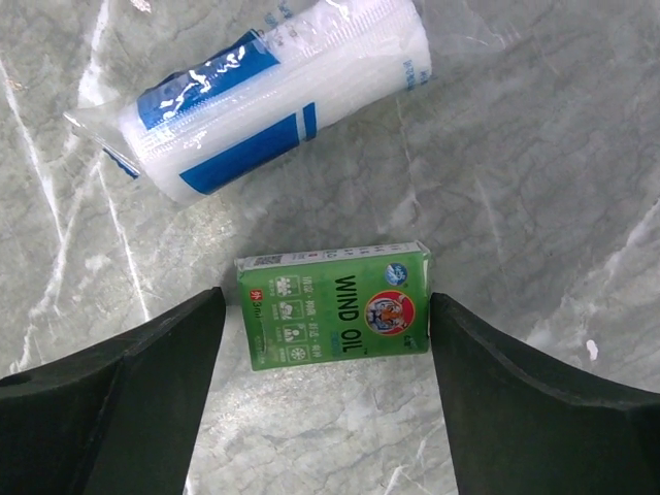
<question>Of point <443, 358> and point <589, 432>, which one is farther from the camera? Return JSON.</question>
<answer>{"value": "point <443, 358>"}</answer>
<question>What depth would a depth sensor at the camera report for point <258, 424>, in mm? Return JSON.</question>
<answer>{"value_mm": 169}</answer>
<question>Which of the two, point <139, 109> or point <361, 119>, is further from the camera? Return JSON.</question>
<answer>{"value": "point <361, 119>"}</answer>
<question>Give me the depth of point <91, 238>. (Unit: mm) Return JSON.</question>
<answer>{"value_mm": 153}</answer>
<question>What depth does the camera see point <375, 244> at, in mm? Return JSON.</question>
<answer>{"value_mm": 149}</answer>
